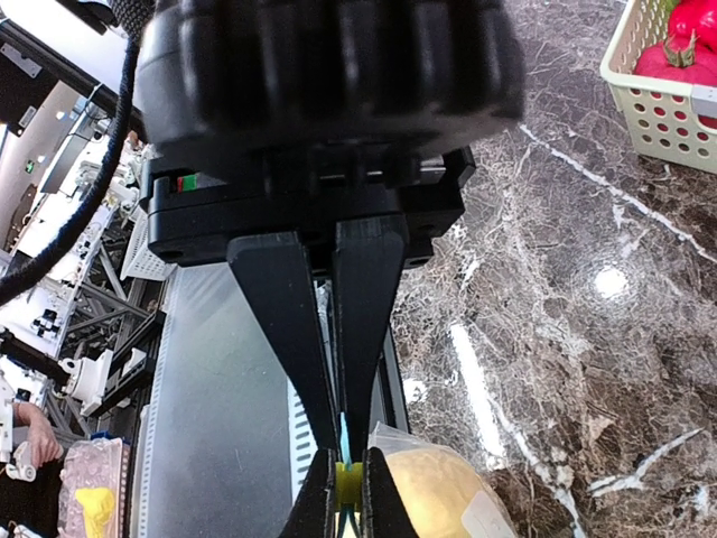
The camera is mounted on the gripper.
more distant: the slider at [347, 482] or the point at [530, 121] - the point at [530, 121]
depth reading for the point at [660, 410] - 15.3 cm
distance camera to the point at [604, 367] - 18.9 cm
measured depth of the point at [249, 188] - 9.6 cm
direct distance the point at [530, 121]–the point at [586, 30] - 15.4 cm
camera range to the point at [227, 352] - 48.0 cm
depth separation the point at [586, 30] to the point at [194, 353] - 23.9 cm
